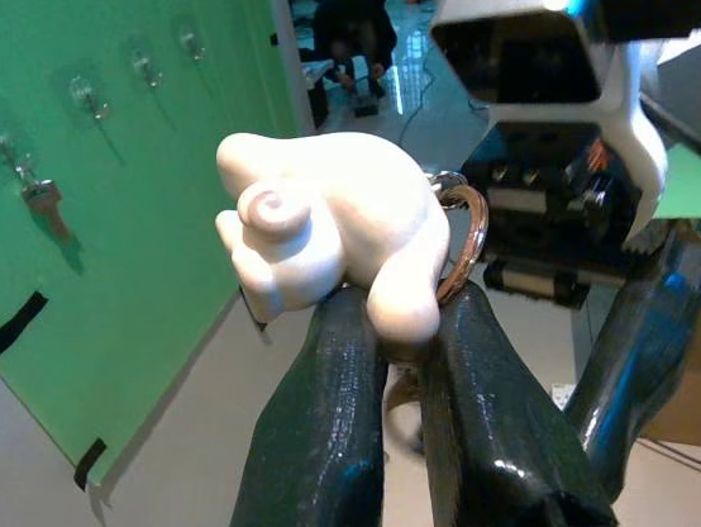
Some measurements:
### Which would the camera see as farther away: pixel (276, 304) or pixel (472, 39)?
I think pixel (472, 39).

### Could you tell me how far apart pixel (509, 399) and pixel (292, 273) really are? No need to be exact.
That's roughly 4 centimetres.

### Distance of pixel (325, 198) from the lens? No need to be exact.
I'd say 9 centimetres.

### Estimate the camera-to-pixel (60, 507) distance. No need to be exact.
Maybe 42 centimetres.

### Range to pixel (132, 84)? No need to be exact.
Looks like 49 centimetres.

